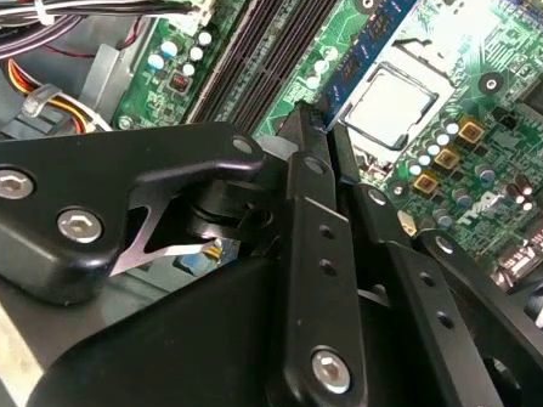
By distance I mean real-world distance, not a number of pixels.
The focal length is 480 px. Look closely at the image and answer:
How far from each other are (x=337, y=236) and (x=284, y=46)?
151 mm

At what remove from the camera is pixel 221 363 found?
2.72 inches

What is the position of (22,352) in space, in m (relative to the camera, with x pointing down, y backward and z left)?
(0.020, -0.068, 0.034)

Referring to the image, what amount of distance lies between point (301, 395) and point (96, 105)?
23.2 centimetres

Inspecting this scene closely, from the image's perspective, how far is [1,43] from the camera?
0.18m

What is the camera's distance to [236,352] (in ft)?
0.23

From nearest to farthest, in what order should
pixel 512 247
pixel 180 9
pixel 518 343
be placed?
pixel 518 343 < pixel 180 9 < pixel 512 247

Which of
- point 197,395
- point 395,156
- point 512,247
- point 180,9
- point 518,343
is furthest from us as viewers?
point 512,247

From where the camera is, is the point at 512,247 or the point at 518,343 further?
the point at 512,247

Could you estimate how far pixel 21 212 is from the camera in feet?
0.23

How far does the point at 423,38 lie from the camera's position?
0.727 ft

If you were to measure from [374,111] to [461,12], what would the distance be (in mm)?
60

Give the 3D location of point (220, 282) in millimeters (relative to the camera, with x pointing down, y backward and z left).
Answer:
(13, -82, 9)

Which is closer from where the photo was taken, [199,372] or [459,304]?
[199,372]

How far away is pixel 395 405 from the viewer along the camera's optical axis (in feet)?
0.25

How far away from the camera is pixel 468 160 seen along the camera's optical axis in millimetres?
259

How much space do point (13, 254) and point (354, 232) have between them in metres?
0.07

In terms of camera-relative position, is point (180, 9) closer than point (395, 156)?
Yes

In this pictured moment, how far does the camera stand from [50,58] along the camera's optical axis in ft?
0.83

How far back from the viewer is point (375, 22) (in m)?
0.16

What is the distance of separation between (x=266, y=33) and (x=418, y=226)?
0.465ft

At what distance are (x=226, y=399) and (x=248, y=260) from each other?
1.19 inches

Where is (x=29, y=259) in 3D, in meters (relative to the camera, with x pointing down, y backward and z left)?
(0.008, -0.070, 0.035)
